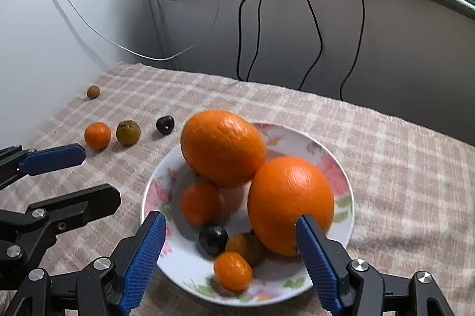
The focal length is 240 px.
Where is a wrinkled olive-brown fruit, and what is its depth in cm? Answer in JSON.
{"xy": [128, 131], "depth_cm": 29.1}
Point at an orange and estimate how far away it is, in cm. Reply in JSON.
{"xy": [288, 187], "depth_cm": 15.3}
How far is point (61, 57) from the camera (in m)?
0.372
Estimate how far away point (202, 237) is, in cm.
18.3
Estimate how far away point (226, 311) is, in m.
0.155
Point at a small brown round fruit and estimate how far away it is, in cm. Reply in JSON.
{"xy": [93, 92], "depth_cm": 40.3}
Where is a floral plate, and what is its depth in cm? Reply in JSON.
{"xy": [280, 279], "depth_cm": 15.0}
